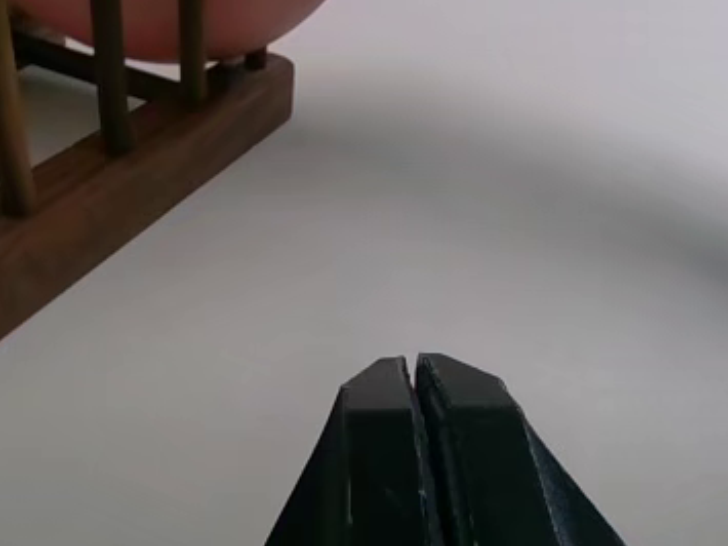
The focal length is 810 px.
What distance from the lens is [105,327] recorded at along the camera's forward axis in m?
0.190

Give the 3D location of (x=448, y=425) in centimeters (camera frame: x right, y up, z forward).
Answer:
(0.8, -1.5, 7.6)

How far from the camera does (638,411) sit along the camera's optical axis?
7.42 inches

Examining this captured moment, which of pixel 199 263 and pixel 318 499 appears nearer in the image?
pixel 318 499

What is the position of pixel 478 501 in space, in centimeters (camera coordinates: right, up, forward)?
(1.0, -1.9, 6.8)

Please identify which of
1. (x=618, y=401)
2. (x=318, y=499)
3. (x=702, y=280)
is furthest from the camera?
(x=702, y=280)

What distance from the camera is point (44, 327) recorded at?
0.187m

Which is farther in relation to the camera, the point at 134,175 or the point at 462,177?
the point at 462,177

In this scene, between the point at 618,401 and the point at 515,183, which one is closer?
the point at 618,401

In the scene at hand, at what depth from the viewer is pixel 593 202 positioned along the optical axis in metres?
0.265

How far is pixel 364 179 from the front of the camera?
0.852ft

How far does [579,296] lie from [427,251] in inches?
1.72

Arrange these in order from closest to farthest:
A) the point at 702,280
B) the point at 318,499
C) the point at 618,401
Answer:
the point at 318,499 < the point at 618,401 < the point at 702,280

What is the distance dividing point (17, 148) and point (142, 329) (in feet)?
0.163

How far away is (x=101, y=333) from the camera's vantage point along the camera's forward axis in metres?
0.188

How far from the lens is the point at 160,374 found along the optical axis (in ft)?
0.589

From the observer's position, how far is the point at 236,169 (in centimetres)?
25.6

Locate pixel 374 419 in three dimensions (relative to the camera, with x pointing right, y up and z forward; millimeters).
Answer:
(1, -14, 77)

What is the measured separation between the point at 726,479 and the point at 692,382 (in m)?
0.030

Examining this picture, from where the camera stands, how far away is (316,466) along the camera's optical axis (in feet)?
0.244

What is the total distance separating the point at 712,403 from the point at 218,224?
0.138 metres

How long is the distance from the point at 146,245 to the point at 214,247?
18mm

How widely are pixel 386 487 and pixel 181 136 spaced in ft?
0.597
